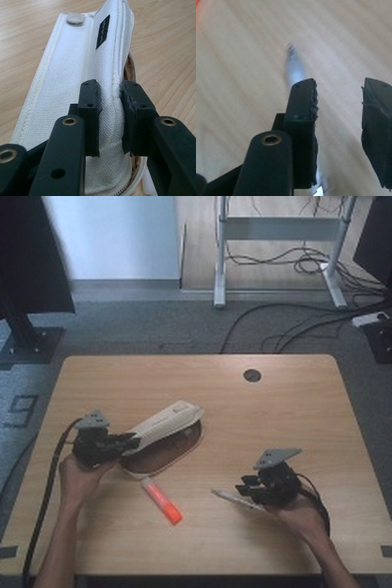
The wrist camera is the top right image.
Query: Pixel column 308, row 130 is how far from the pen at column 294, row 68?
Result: The distance from the pen at column 294, row 68 to pixel column 308, row 130 is 98 millimetres.
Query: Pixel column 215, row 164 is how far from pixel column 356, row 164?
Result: The distance from pixel column 356, row 164 to pixel column 215, row 164 is 77 millimetres.
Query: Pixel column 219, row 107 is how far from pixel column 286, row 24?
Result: The distance from pixel column 286, row 24 to pixel column 219, row 107 is 72 millimetres.
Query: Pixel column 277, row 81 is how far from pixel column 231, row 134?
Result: The distance from pixel column 231, row 134 to pixel column 277, row 81 is 41 millimetres.
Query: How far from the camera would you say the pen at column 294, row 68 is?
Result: The pen at column 294, row 68 is at a depth of 159 millimetres.
